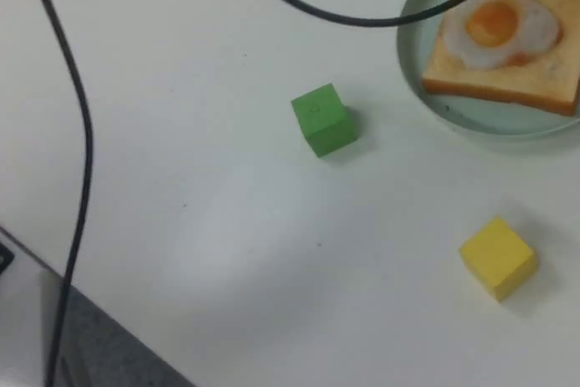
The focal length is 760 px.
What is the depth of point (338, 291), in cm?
53.0
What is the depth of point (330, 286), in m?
0.53
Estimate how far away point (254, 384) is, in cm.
51.3
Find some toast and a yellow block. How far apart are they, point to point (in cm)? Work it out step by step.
Toast: at (538, 83), depth ≈ 54.5 cm
Yellow block: at (498, 255), depth ≈ 48.1 cm
Gap in the image plane ≈ 12.0 cm
Depth gap = 54.5 - 48.1 = 6.4 cm
Straight-line distance = sqrt(gap in the image plane^2 + depth gap^2) = sqrt(12.0^2 + 6.4^2) = 13.6 cm
